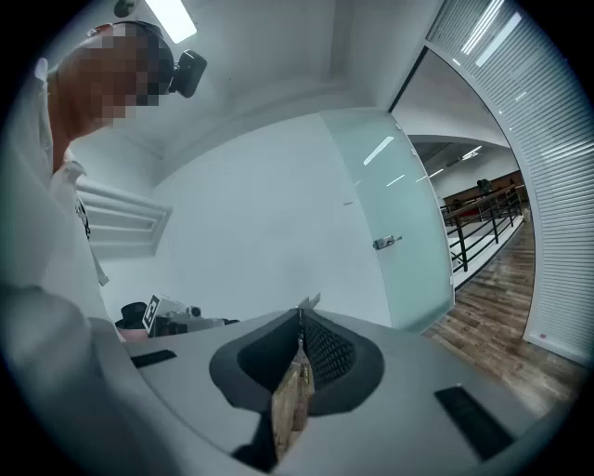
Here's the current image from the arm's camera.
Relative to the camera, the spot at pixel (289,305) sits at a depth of 916 mm.
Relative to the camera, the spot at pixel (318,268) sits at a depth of 930 mm.
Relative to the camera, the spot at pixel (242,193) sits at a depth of 1005 mm.
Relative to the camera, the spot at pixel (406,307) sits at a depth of 896 mm.
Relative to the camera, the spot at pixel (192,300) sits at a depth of 959 mm.
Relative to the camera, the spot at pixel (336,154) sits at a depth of 997 mm.
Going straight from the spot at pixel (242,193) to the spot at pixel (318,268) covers 786 mm.
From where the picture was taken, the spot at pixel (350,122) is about 984 mm away.
